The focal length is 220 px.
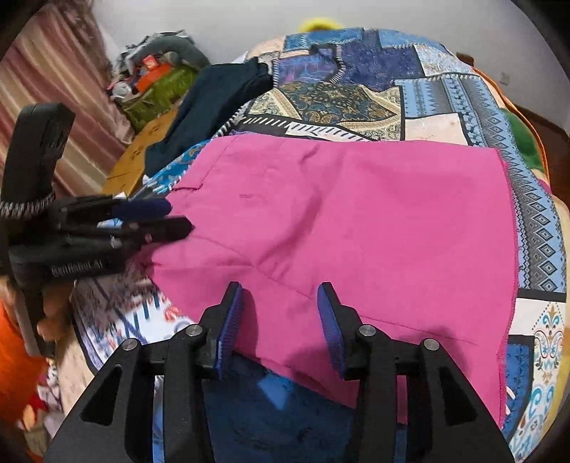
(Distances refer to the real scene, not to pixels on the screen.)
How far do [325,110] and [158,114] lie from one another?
1581 mm

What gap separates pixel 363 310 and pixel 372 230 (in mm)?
57

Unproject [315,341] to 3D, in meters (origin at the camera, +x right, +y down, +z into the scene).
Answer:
(0.018, 0.051, 0.096)

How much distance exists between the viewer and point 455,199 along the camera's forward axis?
0.435 ft

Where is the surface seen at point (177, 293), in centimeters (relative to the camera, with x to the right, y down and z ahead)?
(-6.0, 3.4, 11.8)

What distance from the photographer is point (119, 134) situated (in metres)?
1.326

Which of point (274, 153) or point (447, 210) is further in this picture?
point (274, 153)

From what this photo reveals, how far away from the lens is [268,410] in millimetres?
76

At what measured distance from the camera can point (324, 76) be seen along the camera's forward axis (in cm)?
37.0

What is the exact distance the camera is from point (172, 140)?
39.0 cm

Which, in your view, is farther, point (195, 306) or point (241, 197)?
point (241, 197)

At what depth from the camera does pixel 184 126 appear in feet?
1.266

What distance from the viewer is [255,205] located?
0.558 ft

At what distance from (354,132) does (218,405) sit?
308 mm

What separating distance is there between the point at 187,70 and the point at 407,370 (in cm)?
189.9

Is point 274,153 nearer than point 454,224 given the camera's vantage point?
No

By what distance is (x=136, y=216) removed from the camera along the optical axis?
167 mm
